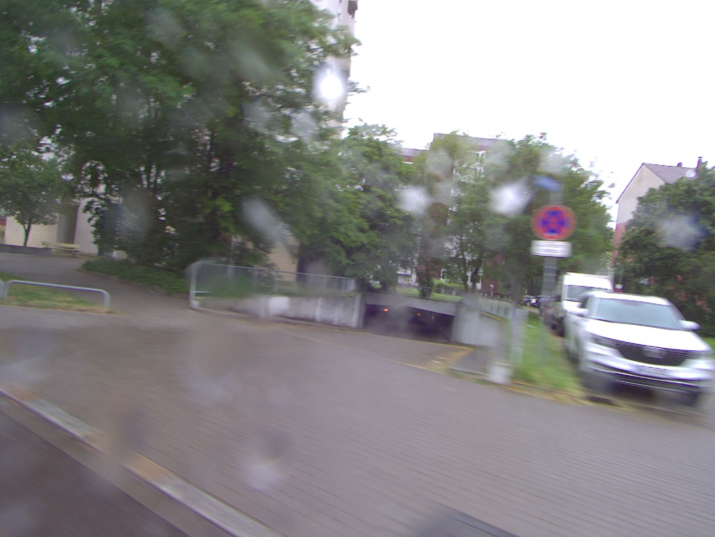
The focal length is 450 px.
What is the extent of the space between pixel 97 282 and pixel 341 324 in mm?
10775

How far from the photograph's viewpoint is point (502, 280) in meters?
24.1

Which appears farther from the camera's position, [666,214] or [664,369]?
[666,214]

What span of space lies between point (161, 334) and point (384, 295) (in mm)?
26844

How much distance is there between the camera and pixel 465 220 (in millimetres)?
26396

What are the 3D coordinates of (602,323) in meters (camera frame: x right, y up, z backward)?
(4.45, -0.95, -7.93)

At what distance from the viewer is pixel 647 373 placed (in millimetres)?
6831

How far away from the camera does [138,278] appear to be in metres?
15.2

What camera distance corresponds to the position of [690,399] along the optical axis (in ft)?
23.5

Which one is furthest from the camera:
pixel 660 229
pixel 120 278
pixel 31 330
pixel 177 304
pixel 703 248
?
pixel 660 229

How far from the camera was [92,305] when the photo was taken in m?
9.99

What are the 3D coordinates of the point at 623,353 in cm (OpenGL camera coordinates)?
(431, -132, -705)

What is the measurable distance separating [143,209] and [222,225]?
15.7ft

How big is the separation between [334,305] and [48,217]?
2221 centimetres

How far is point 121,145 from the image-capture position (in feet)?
46.9

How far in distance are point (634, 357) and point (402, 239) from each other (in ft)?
76.2

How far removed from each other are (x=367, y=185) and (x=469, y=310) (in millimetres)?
10080

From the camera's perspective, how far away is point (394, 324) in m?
43.7

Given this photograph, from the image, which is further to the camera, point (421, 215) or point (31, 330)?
point (421, 215)

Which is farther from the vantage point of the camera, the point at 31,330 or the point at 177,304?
the point at 177,304

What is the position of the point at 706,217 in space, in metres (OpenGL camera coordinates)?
(25.20, 3.58, -31.52)

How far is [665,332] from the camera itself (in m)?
7.42

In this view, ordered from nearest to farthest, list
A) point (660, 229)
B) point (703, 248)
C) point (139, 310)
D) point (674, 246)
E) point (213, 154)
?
point (139, 310) < point (213, 154) < point (703, 248) < point (674, 246) < point (660, 229)
